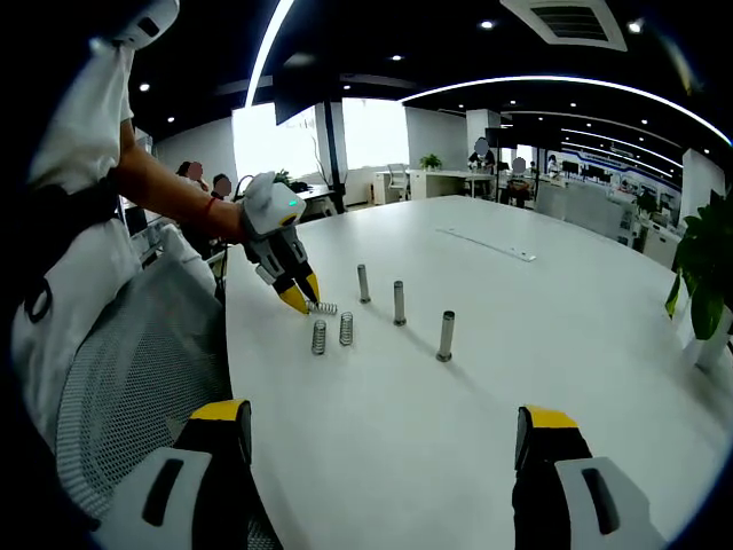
Query: Estimate the distance between the camera and the spot at pixel (343, 209). (in millimetres)
Result: roughly 1134 mm
Query: Is the spot at pixel (379, 104) less than 2000 mm out from the lens? True or false?
Result: false
Query: does the spot at pixel (533, 320) sit further than 100 mm away from the lens
True or false?
Result: true
Query: Roughly how far is the spot at pixel (533, 320) from the spot at pixel (379, 104) in the actual scene? (in millimetres)
Result: roughly 5736 mm
Query: What's the straight distance from the spot at pixel (455, 122) over to the spot at pixel (343, 217)? (in millimetres)
Result: roughly 6477 mm
Query: How far is the spot at pixel (455, 122) from where the picture was taken? (in millimetres)
Result: roughly 5143 mm
Query: Who's closer to the camera, the spot at pixel (326, 169) or the spot at pixel (343, 217)?
Result: the spot at pixel (343, 217)
Query: Compute the norm of the vector from the spot at pixel (326, 169) to the spot at pixel (343, 209). (in millimetres)
Result: roughly 3587 mm
